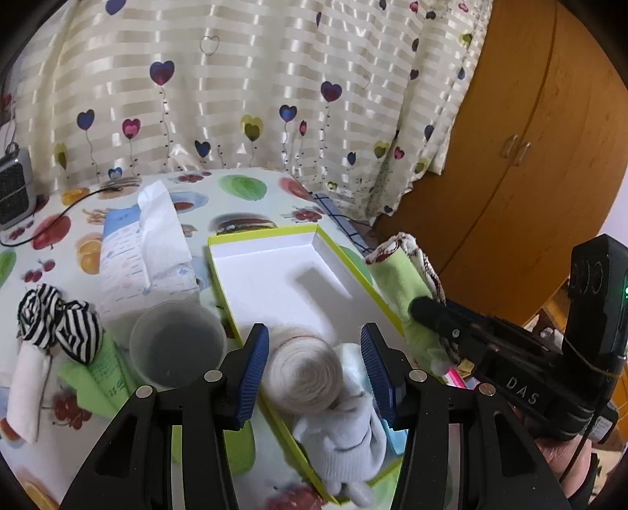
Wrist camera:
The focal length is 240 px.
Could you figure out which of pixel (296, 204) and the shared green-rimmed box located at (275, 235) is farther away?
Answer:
pixel (296, 204)
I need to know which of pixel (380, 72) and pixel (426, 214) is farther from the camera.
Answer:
pixel (426, 214)
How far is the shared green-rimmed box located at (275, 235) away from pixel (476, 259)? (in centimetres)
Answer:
79.0
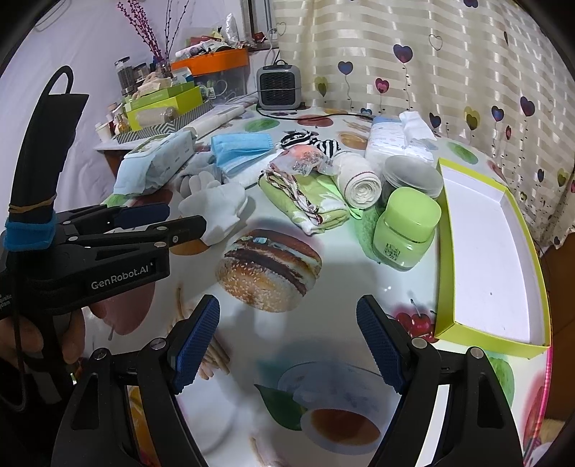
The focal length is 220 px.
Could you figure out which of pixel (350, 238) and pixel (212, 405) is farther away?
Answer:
pixel (350, 238)
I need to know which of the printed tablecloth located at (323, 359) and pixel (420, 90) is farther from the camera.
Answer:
pixel (420, 90)
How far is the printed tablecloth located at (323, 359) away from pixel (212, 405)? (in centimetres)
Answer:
9.0
